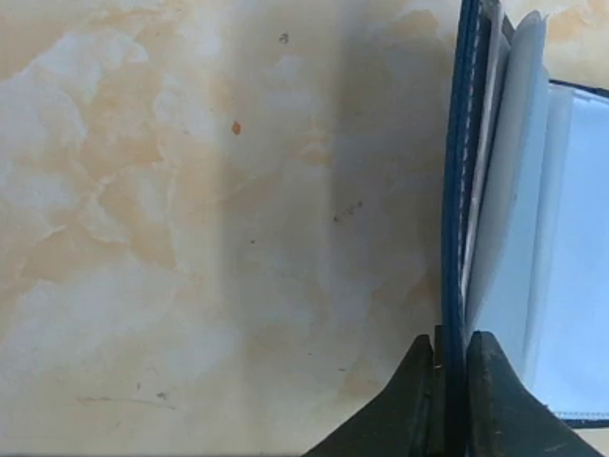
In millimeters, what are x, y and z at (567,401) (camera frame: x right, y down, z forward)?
(79, 53, 193)

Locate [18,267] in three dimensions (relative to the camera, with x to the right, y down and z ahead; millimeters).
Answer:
(-58, 8, 156)

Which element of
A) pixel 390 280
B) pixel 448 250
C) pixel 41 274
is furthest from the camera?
pixel 390 280

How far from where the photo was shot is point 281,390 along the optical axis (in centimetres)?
17.3

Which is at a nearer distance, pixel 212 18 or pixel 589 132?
pixel 212 18

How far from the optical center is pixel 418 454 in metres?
0.081

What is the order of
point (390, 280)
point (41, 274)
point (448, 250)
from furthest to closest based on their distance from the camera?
point (390, 280) > point (41, 274) > point (448, 250)

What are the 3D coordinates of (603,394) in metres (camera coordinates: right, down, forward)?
(0.092, 0.052, 0.195)

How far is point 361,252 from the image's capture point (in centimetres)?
17.8

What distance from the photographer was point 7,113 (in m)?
0.155

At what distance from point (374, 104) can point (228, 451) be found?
94mm

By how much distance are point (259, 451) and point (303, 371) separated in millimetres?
22

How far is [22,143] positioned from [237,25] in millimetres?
53

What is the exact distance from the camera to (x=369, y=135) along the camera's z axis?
0.178 meters

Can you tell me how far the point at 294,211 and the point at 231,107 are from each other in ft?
0.093

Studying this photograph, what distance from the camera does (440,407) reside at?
0.106 metres

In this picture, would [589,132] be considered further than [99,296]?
Yes

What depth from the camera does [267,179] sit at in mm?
171

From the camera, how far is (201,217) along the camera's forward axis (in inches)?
6.55

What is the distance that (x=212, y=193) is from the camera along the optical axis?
6.57 inches

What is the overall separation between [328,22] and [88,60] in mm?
55

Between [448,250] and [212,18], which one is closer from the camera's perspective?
[448,250]

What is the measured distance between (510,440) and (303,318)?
96 millimetres
